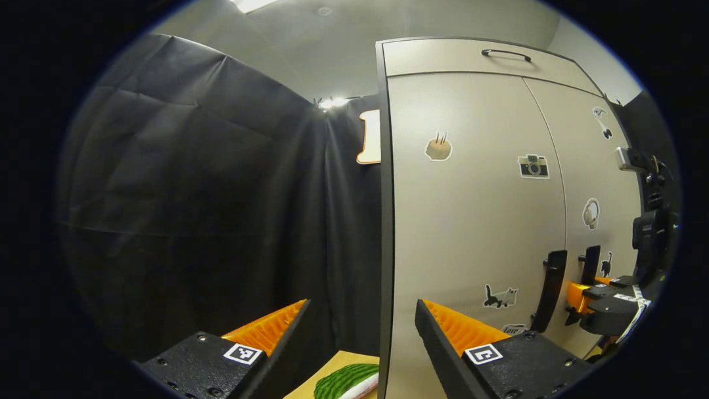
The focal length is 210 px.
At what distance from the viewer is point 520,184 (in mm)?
221

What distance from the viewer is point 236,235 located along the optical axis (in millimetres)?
578

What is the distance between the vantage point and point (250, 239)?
0.627 metres

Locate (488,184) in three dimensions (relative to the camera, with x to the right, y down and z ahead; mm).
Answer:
(178, -25, 239)

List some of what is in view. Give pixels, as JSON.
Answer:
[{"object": "cushion", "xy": [347, 385]}]

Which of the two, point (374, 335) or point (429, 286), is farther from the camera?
point (374, 335)

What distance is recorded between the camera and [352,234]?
991mm

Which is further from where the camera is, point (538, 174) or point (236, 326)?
point (236, 326)

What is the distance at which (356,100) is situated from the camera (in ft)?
3.517

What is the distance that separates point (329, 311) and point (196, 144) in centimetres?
106.7

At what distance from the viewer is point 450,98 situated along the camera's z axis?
274 mm

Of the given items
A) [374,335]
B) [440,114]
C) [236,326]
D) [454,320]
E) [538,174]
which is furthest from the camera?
[374,335]

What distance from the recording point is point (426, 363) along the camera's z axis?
0.226 m

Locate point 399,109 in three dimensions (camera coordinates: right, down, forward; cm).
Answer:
(6.9, -16.5, 30.3)

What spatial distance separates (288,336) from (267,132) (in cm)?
80.0

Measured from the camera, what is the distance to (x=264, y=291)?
2.083ft

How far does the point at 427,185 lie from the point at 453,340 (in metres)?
0.226

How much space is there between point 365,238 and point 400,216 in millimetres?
714
